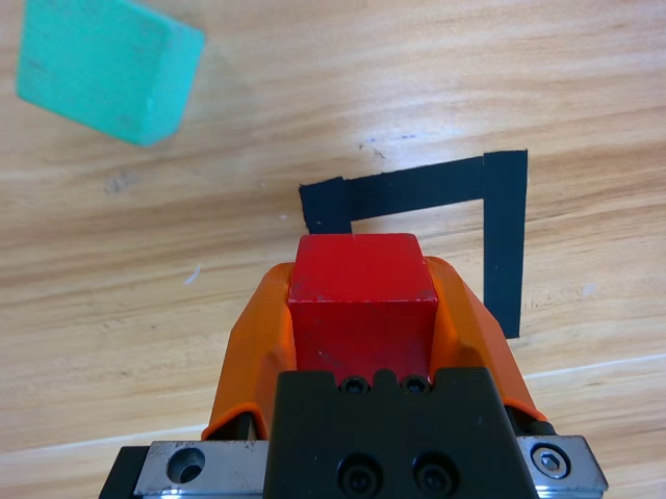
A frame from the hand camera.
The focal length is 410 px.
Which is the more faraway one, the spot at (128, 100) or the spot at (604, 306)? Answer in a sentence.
The more distant is the spot at (604, 306).

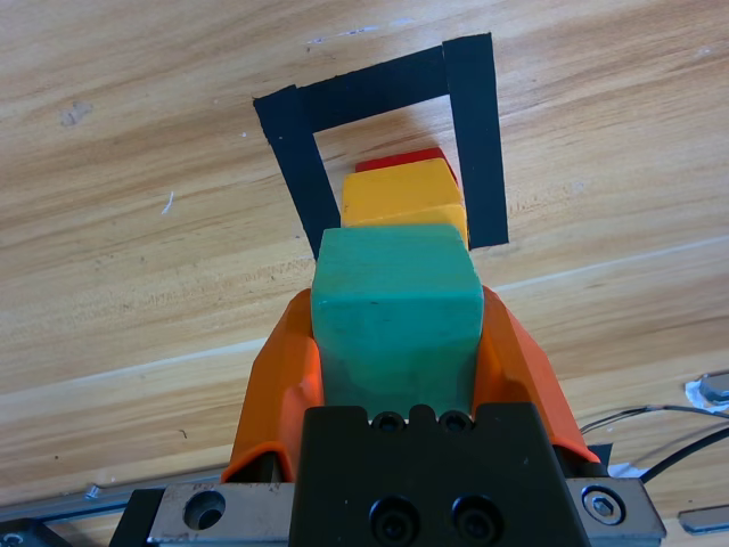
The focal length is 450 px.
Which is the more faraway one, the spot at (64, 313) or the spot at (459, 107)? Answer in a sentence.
The more distant is the spot at (64, 313).

